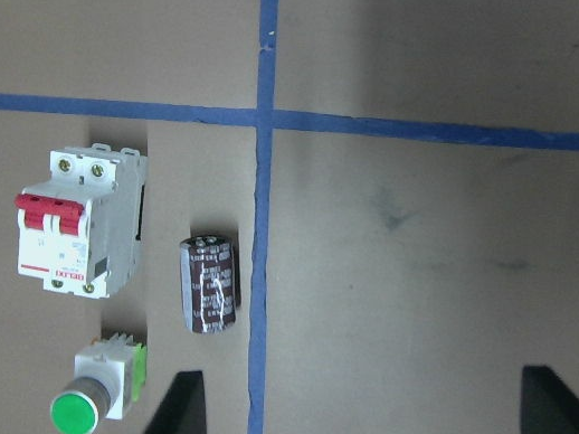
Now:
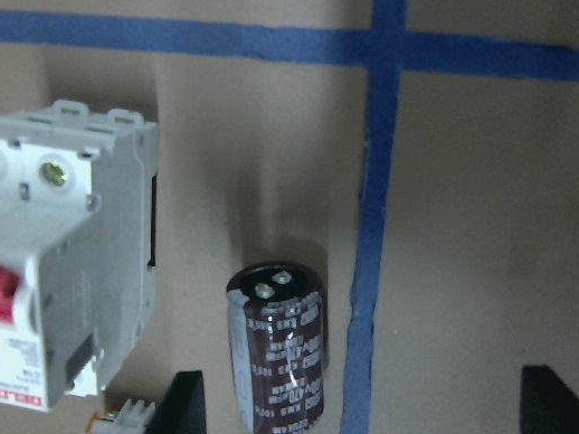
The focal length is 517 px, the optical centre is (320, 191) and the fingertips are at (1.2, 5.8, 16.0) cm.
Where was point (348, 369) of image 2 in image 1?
[252, 304]
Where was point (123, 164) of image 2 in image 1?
[129, 172]
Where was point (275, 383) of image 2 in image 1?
[205, 294]
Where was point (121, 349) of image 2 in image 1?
[118, 279]
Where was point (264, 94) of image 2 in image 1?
[203, 141]
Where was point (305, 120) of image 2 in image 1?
[225, 154]
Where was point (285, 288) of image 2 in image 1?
[212, 243]
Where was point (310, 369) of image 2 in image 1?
[225, 289]
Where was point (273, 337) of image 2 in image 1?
[203, 264]
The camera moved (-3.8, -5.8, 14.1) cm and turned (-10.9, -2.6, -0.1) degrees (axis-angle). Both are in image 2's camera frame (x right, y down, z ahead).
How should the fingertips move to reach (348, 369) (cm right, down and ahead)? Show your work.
Match in image 1: (252, 304)
Lens distortion: small
Corrected for the turn = (252, 304) rotated by (10.9, 2.6, 0.1) degrees = (277, 203)
Parallax in y = 203 - 369 = -166 px
Pixels from centre = 203 - 191 = 12 px
Depth = (focal length * move down - pixels from centre * move ahead) / parallax = (517 * (-5.8) - 12 * 14.1) / (-166) = (-2998.6 - 169.2) / (-166) = -3167.8 / (-166) = 19.1 cm
Right of the camera = (x - centre x) * depth / focal length = (348 - 320) * 19.1 / 517 = 1.0 cm
Down from the camera = (y - centre y) * depth / focal length = (369 - 191) * 19.1 / 517 = 6.6 cm
From the fingertips = (right, down, depth) - fingertips = (1.0, 6.6, 19.1) - (1.2, 5.8, 16.0) = (-0.2, 0.8, 3.1) cm
Would closing now pinch that exact spot? no
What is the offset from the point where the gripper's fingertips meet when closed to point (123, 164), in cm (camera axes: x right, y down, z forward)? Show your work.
Match in image 1: (129, 172)
Lens distortion: small
Corrected for the turn = (129, 172) rotated by (10.9, 2.6, 0.1) degrees = (151, 72)
Parallax in y = 72 - 164 = -92 px
Pixels from centre = 72 - 191 = -119 px
Depth = (focal length * move down - pixels from centre * move ahead) / parallax = (517 * (-5.8) - (-119) * 14.1) / (-92) = (-2998.6 - (-1677.9)) / (-92) = -1320.7 / (-92) = 14.4 cm
Right of the camera = (x - centre x) * depth / focal length = (123 - 320) * 14.4 / 517 = -5.5 cm
Down from the camera = (y - centre y) * depth / focal length = (164 - 191) * 14.4 / 517 = -0.8 cm
From the fingertips = (right, down, depth) - fingertips = (-5.5, -0.8, 14.4) - (1.2, 5.8, 16.0) = (-6.7, -6.6, -1.6) cm
Would closing now pinch that exact spot? no
